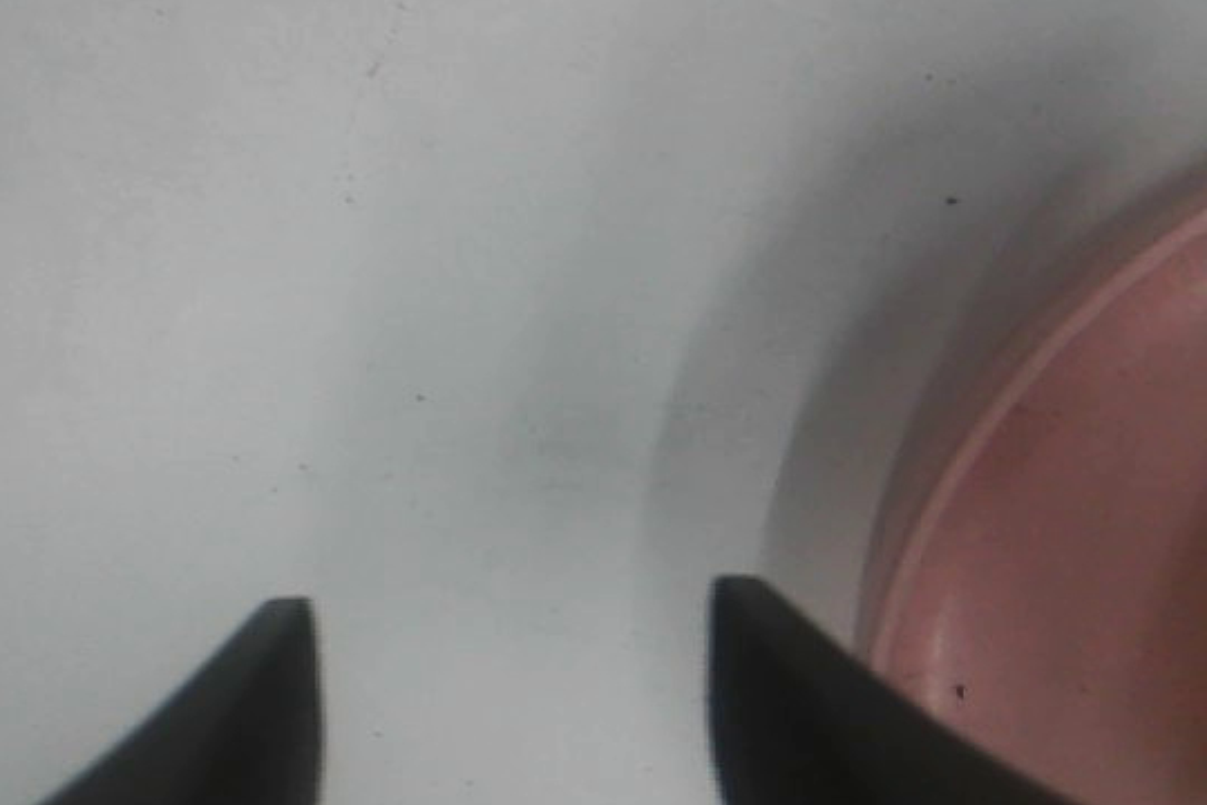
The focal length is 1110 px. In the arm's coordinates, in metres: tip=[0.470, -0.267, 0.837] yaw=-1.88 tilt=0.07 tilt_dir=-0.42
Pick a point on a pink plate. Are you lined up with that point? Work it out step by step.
Pink plate: at (1074, 555)
Going straight down, the gripper lands at: (480, 428)
Gap right in the image ~ 0.107 m
Gap up in the image ~ -0.023 m
Image right, in the arm's axes = (cos(yaw), sin(yaw)) = (cos(-1.88), sin(-1.88)) = (-0.304, -0.953)
Image up, in the arm's axes = (-sin(yaw), cos(yaw)) = (0.953, -0.304)
Move = gap right * image right + gap up * image up = 0.107 * (-0.304, -0.953) + (-0.023) * (0.953, -0.304) = (-0.054, -0.095) m
Goal = tip + move = (0.470, -0.267) + (-0.054, -0.095) = (0.416, -0.362) m
Distance to move = sqrt((-0.054)**2 + (-0.095)**2) = 0.109 m
Lined up (within 0.02 m)? 0.109 >= 0.02, so no
